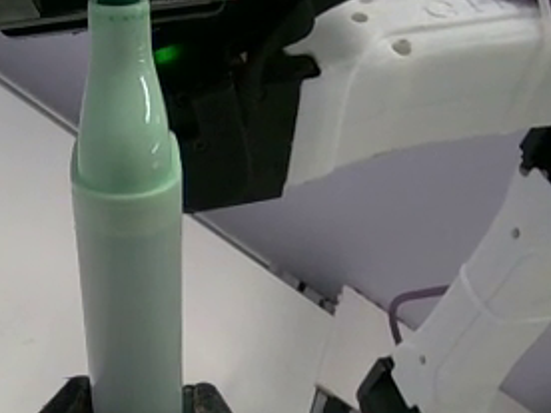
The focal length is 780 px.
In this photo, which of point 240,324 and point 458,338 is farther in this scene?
point 240,324

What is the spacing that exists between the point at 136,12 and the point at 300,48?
0.20 metres

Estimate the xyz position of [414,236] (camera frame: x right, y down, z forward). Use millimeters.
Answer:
(149, 35, 879)

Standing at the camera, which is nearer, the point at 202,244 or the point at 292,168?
the point at 292,168

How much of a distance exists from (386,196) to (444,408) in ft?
1.17

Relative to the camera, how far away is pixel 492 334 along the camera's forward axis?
1.641ft

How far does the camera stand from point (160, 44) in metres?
0.27

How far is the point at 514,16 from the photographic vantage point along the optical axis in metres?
0.33

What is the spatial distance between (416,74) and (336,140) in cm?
3.8

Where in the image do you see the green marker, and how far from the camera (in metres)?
[126, 258], 0.105 metres

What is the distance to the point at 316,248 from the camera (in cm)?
90.5

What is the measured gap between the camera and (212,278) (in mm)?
784

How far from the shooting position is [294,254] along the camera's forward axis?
0.91 meters

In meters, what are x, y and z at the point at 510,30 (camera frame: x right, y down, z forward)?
(0.089, -0.067, 0.327)

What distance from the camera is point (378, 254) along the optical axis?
896 millimetres

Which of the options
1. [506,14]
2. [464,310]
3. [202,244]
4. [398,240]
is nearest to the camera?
[506,14]

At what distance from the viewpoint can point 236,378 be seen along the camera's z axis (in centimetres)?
68.9

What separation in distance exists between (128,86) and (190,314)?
2.078 feet
